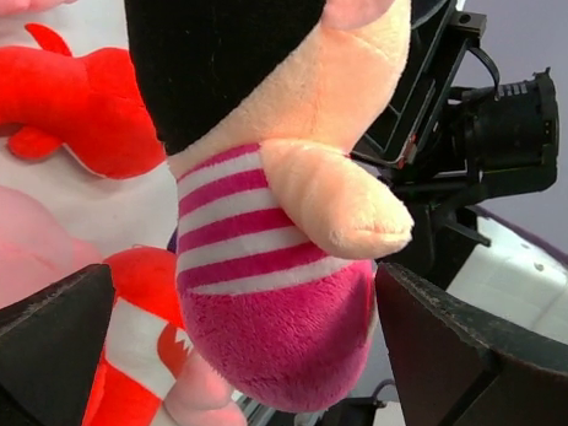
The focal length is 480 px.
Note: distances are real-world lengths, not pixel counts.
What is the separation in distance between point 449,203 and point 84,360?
26.5 cm

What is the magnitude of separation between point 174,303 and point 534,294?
0.841 feet

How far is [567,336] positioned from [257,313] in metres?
0.296

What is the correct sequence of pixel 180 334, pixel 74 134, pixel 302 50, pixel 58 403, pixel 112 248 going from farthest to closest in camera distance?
pixel 112 248 → pixel 74 134 → pixel 180 334 → pixel 302 50 → pixel 58 403

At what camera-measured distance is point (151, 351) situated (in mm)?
345

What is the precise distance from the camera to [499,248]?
0.332m

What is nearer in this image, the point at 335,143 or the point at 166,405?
the point at 335,143

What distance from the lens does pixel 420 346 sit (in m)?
0.110

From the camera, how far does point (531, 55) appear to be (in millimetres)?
617

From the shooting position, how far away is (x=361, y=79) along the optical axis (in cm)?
13.3

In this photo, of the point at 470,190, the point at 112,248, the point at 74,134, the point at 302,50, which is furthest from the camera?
the point at 112,248

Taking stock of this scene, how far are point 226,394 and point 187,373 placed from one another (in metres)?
0.038

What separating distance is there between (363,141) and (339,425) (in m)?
0.338

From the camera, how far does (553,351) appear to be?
0.080m

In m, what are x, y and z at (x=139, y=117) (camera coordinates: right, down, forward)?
(-0.129, -0.085, 0.421)

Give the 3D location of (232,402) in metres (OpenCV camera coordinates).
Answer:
(-0.048, 0.174, 0.436)

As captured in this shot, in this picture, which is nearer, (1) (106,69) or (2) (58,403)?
(2) (58,403)

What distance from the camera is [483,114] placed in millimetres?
302

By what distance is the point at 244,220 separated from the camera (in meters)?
0.133

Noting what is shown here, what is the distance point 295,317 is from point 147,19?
0.308ft

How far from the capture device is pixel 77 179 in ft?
1.479

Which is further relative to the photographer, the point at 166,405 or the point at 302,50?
the point at 166,405

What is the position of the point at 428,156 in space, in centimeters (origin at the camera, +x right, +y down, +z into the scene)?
(9.6, -3.8, 32.5)
